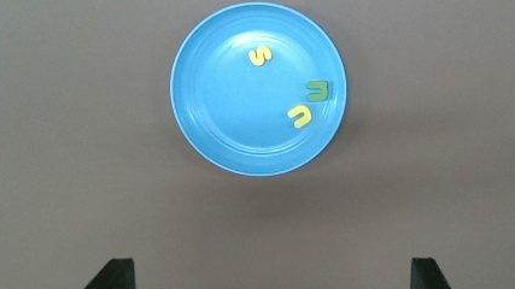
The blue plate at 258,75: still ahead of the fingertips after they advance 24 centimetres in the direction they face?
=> Yes
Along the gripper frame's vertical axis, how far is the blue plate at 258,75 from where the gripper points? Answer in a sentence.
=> In the tool frame, the vertical correction needed to align with the blue plate at 258,75 is 4.8 centimetres up.
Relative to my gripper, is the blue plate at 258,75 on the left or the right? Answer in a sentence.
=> Horizontally, the blue plate at 258,75 is offset from the gripper to the left.
